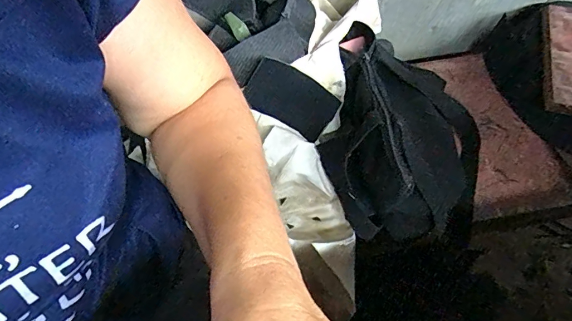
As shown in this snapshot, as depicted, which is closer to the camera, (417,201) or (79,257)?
(79,257)

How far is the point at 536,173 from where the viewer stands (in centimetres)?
59.8

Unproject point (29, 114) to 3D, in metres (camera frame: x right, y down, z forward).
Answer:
(-0.118, -0.021, 0.180)

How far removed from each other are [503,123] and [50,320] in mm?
630

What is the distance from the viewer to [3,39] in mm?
160

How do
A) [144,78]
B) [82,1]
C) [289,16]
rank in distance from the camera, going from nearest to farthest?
[82,1], [144,78], [289,16]

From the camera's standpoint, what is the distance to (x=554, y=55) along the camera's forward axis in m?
0.57

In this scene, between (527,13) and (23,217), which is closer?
(23,217)

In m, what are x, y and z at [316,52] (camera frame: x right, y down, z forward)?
(0.039, -0.139, 0.517)

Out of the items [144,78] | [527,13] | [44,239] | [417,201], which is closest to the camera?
[44,239]

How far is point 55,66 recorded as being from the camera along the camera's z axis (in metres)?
0.18

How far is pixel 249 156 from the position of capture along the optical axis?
0.862ft

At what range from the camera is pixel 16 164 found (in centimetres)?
18.3

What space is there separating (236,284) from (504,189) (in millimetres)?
526

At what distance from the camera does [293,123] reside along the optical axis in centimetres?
50.9

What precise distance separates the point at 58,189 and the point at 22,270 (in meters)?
0.05

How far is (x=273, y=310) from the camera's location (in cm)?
16.5

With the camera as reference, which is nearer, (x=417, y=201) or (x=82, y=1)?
(x=82, y=1)

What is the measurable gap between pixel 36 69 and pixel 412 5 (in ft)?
1.85

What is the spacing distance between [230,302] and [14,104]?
12.9 cm

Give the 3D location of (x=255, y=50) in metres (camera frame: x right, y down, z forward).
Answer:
(-0.037, -0.135, 0.489)

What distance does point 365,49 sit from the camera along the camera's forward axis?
0.54m

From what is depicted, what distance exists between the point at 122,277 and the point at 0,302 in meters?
0.16
